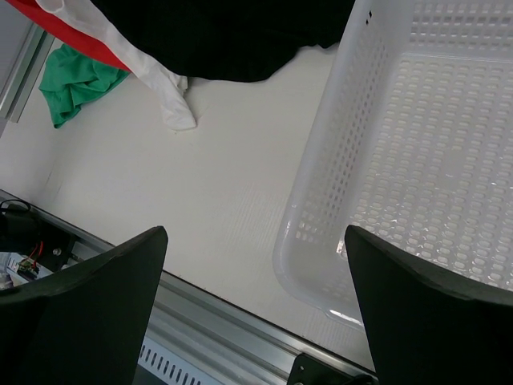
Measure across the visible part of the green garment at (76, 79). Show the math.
Actual size ≈ 12.2 cm
Edge pixels: (55, 49), (91, 100)
Size in the image = √((91 - 55)² + (100 - 49)²) = 62 px
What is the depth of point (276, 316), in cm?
38.1
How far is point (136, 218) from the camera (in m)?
0.494
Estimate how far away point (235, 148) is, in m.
0.453
